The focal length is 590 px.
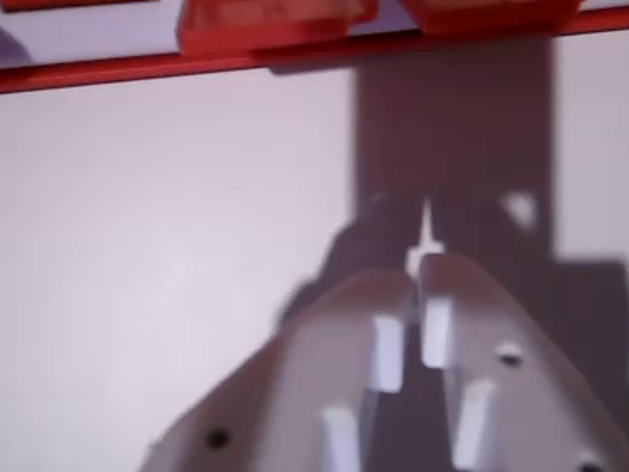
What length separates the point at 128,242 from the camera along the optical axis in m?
0.118

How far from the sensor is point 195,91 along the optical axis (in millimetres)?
119

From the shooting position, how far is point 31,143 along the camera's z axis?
11.8 centimetres

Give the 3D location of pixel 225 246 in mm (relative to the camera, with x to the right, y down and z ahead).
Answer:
(-18, 2, 119)

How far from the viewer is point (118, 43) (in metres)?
0.106

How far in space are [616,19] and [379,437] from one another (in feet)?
0.316

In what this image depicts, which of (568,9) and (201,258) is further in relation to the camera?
(201,258)

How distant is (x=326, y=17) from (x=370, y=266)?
0.053 m

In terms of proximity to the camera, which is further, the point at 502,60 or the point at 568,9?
the point at 502,60

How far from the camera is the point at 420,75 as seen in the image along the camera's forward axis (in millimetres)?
120

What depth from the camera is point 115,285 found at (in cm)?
11.8

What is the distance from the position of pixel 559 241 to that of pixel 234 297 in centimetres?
6.8

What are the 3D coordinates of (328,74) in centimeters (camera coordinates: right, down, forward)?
(0.3, -3.3, 11.9)

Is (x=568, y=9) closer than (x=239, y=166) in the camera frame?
Yes

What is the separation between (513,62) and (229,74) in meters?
0.059

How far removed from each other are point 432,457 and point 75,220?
8.5 cm

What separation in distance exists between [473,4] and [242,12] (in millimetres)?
33

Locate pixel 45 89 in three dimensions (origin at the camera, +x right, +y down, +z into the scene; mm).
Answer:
(-52, -28, 117)

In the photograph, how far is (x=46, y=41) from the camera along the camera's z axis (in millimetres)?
104

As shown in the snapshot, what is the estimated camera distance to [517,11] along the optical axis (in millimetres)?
80

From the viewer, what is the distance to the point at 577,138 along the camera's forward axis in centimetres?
12.1
